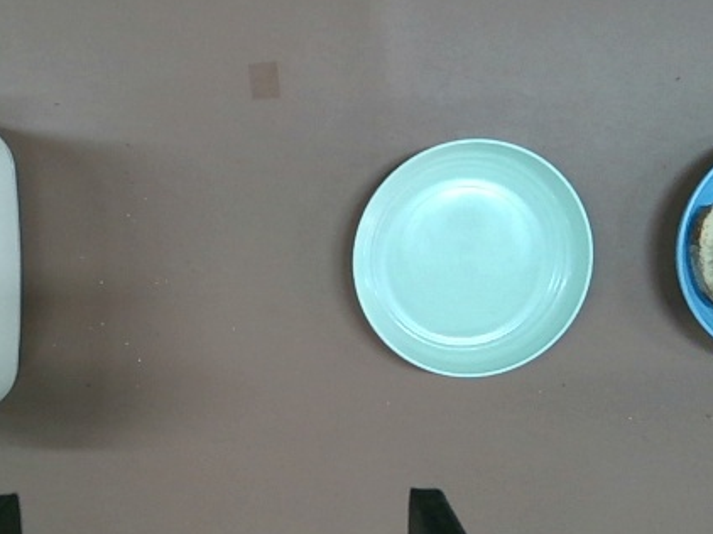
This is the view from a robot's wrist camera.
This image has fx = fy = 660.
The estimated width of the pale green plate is 20cm.
